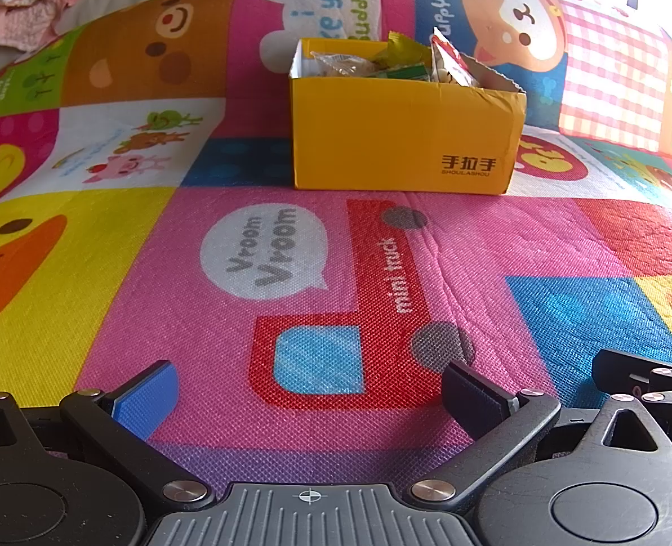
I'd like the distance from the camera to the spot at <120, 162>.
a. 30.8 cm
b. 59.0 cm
a
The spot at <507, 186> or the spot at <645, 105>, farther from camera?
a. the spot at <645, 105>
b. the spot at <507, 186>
a
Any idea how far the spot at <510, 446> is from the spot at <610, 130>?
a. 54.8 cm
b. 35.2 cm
a
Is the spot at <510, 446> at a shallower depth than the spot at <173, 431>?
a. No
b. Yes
b
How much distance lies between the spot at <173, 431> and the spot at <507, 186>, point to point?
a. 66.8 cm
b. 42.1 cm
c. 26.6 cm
c
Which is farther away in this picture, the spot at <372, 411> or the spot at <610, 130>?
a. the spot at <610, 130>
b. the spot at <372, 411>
a
